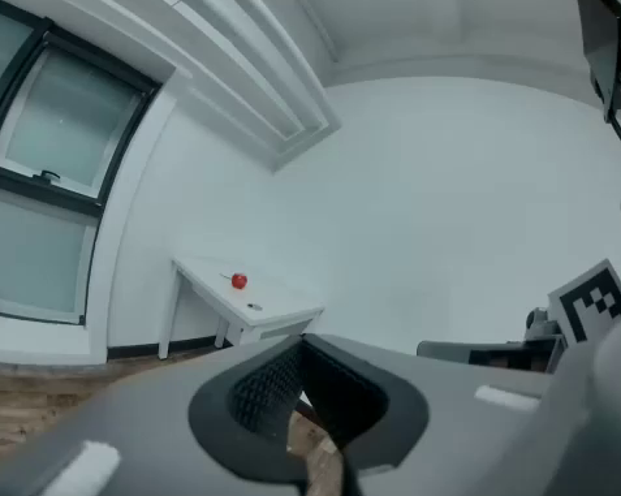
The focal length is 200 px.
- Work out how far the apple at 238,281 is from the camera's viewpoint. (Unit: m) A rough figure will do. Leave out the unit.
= 0.92
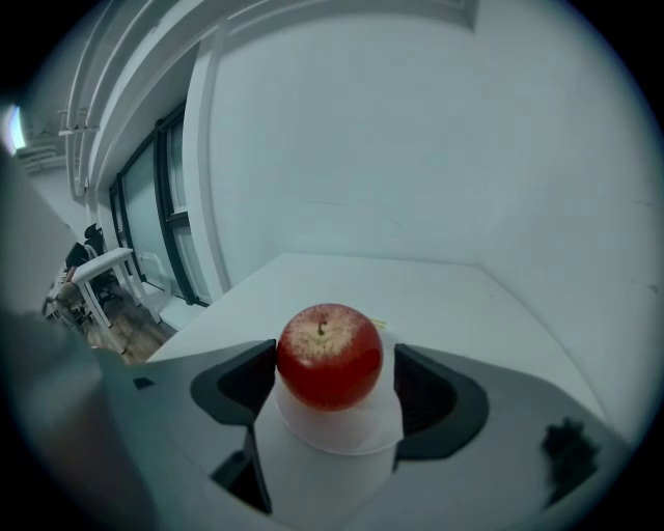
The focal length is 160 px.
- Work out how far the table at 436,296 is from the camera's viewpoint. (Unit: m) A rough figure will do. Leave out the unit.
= 0.27
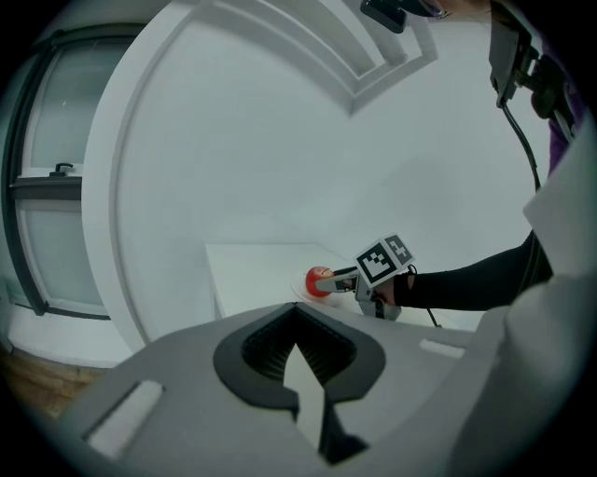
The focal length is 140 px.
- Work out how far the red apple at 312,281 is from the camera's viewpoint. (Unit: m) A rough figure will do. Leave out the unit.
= 0.34
